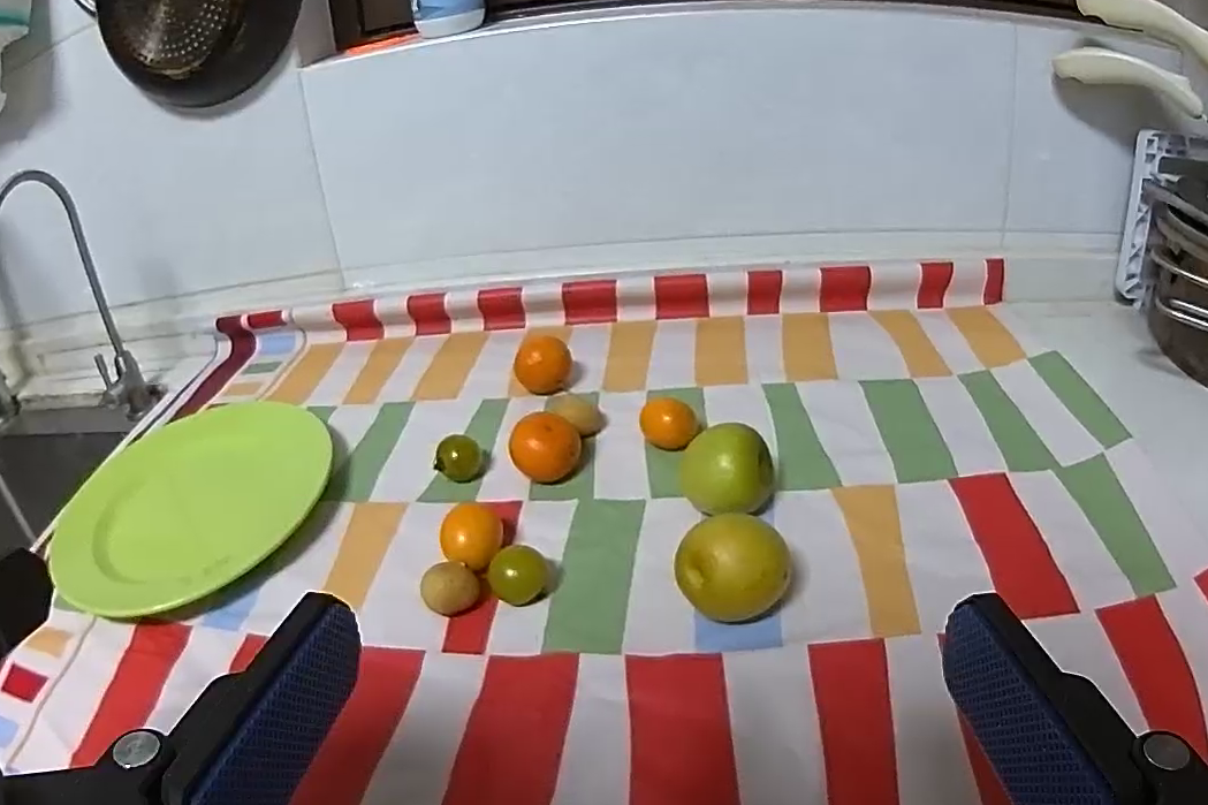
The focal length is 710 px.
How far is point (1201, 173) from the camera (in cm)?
46.4
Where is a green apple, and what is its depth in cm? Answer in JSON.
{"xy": [728, 562], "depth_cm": 29.1}
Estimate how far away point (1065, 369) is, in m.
0.44
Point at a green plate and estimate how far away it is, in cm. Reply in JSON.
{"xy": [177, 516], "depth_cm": 38.7}
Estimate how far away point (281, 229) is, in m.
0.57
